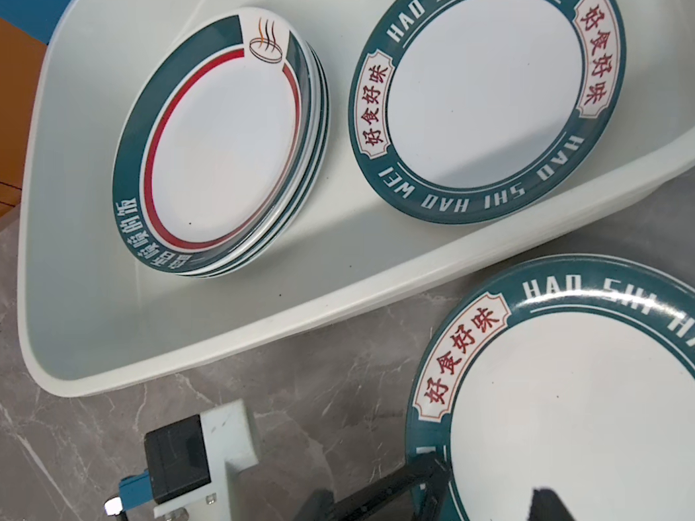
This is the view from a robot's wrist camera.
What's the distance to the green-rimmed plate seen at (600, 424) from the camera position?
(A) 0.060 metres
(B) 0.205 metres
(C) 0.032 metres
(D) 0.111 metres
(B)
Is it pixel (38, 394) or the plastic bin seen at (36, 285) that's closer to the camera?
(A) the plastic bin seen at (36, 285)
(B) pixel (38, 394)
(A)
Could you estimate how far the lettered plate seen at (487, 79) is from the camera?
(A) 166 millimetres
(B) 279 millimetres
(B)
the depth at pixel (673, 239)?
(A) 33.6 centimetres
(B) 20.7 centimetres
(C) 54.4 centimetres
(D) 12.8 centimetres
(B)
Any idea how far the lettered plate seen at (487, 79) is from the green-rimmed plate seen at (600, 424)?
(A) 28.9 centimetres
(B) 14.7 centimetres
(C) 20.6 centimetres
(C)
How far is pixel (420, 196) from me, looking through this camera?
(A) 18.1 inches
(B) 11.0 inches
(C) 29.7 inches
(B)
